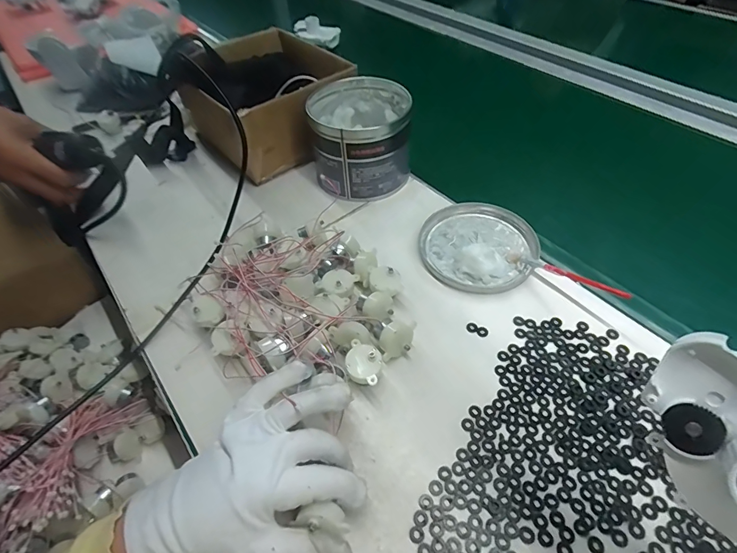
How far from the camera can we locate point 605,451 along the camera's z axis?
31.1cm

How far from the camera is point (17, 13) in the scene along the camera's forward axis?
2.880ft

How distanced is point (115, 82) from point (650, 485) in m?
0.836

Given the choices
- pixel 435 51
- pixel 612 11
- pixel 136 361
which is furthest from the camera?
pixel 612 11

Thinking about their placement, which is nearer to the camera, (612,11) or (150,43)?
(150,43)

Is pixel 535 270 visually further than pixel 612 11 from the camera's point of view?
No

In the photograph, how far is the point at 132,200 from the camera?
522 mm

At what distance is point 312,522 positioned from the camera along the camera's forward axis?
26.4 cm

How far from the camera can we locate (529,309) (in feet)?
1.306

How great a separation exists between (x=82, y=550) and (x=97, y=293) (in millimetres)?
428

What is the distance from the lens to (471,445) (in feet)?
1.045

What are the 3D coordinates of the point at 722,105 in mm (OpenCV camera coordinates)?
(579, -280, 648)

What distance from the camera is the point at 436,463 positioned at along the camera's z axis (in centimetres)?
31.1

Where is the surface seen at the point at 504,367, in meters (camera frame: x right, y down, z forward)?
(0.124, 0.082, 0.360)

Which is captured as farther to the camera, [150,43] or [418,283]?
[150,43]

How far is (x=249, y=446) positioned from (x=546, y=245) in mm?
375

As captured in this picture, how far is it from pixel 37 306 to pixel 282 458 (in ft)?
1.720

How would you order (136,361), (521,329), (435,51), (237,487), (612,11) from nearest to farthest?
(237,487), (521,329), (136,361), (435,51), (612,11)

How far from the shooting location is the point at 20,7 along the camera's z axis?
856 millimetres

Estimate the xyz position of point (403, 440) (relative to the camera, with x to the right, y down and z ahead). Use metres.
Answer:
(0.029, 0.134, 0.325)

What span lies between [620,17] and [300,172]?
1.393 m

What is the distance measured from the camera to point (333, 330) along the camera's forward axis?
36.5 cm

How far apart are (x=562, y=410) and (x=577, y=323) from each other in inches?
3.71
